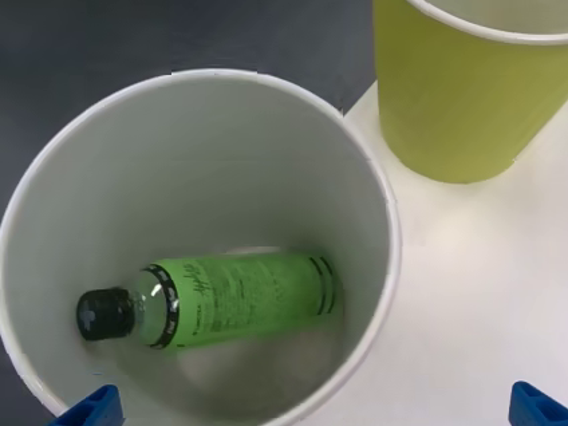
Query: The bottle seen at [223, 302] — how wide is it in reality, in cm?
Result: About 6 centimeters, judging by the image.
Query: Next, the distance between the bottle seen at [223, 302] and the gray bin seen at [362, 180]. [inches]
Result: Straight line: 5 inches.
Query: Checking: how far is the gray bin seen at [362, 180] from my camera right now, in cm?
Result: 30 centimeters.
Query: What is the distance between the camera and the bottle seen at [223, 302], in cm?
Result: Estimated at 36 centimeters.
